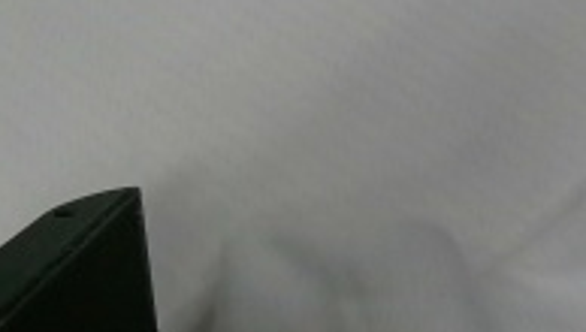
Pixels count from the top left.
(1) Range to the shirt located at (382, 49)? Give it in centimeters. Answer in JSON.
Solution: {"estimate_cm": 14.0}
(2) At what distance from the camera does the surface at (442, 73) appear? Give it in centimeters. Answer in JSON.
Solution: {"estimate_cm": 13.7}
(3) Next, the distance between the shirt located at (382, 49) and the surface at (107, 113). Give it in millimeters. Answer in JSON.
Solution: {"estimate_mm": 61}
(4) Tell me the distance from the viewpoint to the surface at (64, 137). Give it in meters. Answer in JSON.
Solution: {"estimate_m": 0.149}
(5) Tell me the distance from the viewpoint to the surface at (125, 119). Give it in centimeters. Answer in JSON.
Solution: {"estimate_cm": 14.7}
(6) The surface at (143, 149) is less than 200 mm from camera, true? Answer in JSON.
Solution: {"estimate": true}
